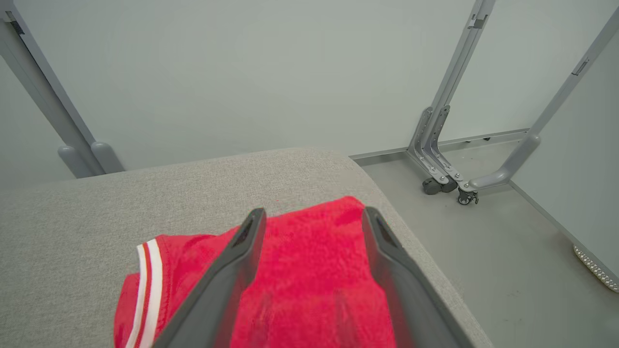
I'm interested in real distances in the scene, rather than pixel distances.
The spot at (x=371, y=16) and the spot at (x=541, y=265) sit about 80 centimeters from each other.
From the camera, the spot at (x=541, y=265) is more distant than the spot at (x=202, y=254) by 46 centimeters.
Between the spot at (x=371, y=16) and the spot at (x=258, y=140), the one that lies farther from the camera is the spot at (x=258, y=140).
